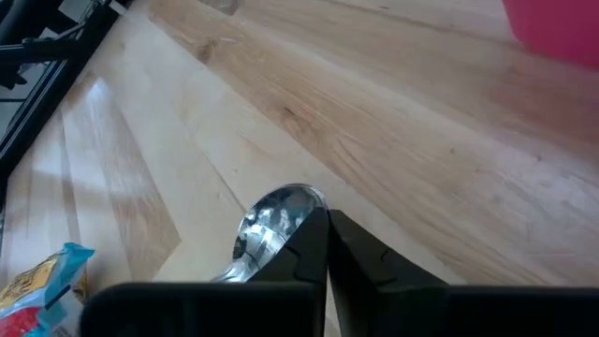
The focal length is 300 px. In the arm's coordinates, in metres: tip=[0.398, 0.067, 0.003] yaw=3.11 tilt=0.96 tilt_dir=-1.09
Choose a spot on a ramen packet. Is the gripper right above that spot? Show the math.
Ramen packet: pixel (42, 298)
Going straight down, the gripper lands at: (349, 229)
Error right in the picture: about -0.178 m
Error up in the picture: about -0.024 m
Picture right, in the arm's axes = (cos(yaw), sin(yaw)) = (cos(3.11), sin(3.11)) = (-1.000, 0.032)
Picture up, in the arm's axes = (-sin(yaw), cos(yaw)) = (-0.032, -1.000)
Move = error right * picture right + error up * picture up = -0.178 * (-1.000, 0.032) + (-0.024) * (-0.032, -1.000) = (0.179, 0.018) m
Goal = tip + move = (0.398, 0.067) + (0.179, 0.018) = (0.577, 0.085) m
Distance to move = sqrt(0.179^2 + 0.018^2) = 0.180 m
Lined up (within 0.02 m)? 0.180 >= 0.02, so no
